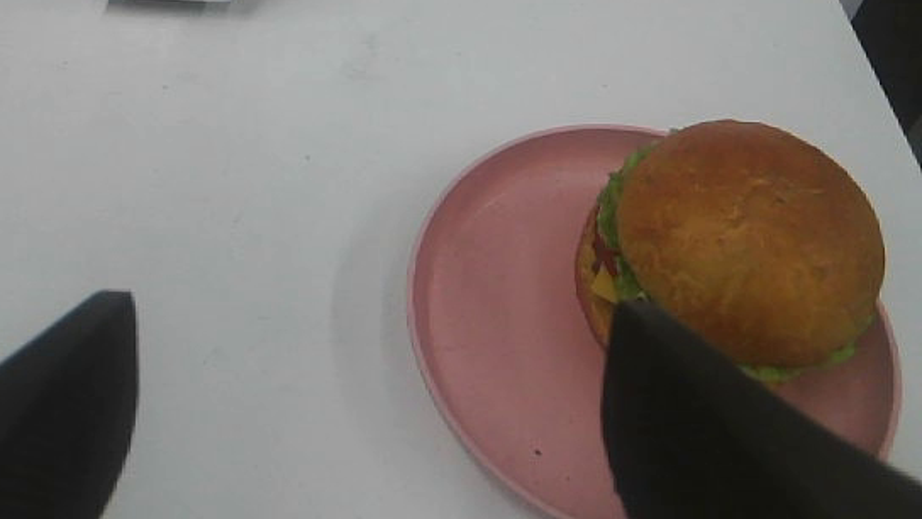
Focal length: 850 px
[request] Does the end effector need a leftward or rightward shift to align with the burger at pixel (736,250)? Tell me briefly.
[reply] right
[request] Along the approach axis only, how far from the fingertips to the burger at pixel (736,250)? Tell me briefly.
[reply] Roughly 0.178 m.
